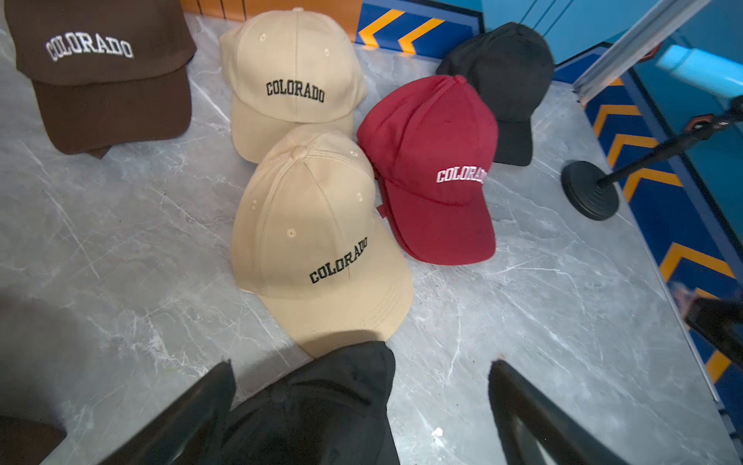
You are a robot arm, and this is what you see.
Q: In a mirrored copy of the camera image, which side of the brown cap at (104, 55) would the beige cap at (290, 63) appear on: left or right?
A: left
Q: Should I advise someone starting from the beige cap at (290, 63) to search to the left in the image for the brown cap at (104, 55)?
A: yes
